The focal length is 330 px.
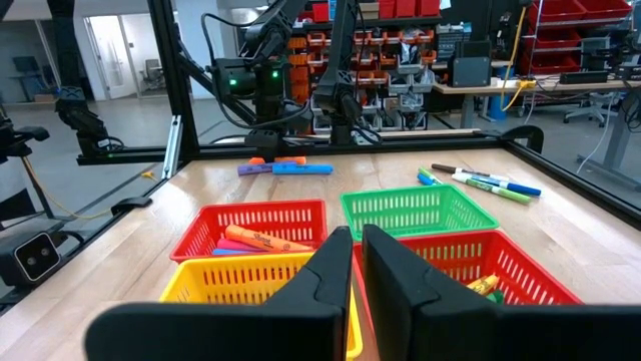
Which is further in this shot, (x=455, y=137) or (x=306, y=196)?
(x=455, y=137)

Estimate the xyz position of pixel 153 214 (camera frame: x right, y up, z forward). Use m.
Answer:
(-0.269, -0.049, 0.528)

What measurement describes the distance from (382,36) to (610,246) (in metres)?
1.924

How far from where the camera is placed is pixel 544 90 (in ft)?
6.402

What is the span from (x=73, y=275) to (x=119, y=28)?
17.349ft

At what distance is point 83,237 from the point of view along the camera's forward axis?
18.53 inches

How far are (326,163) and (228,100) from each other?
0.236m

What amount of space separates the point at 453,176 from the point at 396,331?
56.0cm

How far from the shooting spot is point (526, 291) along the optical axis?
0.911 ft

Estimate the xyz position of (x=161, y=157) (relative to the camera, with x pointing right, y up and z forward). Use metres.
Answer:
(-0.386, 0.062, 0.798)

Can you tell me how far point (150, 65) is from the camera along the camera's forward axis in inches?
184.90

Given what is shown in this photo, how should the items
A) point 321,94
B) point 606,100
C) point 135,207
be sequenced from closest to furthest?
point 135,207 < point 321,94 < point 606,100

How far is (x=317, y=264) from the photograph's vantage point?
0.075 metres

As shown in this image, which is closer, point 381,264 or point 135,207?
point 381,264

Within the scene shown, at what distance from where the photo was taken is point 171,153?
698 millimetres

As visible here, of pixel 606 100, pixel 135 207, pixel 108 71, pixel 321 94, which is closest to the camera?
pixel 135 207

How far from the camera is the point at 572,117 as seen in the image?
12.051ft

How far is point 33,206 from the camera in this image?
269.8 cm

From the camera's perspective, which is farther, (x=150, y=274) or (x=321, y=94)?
(x=321, y=94)

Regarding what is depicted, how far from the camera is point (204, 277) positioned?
316mm

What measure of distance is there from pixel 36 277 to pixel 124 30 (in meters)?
5.277

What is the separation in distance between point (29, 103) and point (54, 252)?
581.6 centimetres

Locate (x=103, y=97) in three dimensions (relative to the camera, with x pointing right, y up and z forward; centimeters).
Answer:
(-312.4, 123.8, 469.7)
